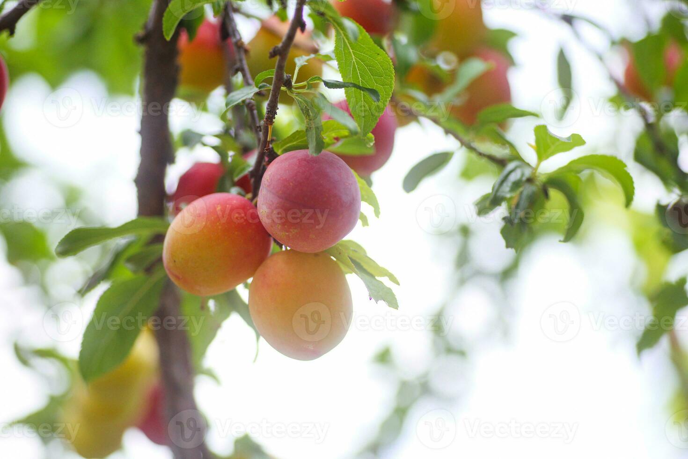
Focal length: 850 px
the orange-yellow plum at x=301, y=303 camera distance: 30.3 centimeters
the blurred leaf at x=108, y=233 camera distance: 34.7 centimeters
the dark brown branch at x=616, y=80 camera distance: 48.1 centimeters
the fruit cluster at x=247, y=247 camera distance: 31.4 centimeters
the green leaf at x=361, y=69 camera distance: 30.5 centimeters
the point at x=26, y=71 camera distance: 60.0 centimeters
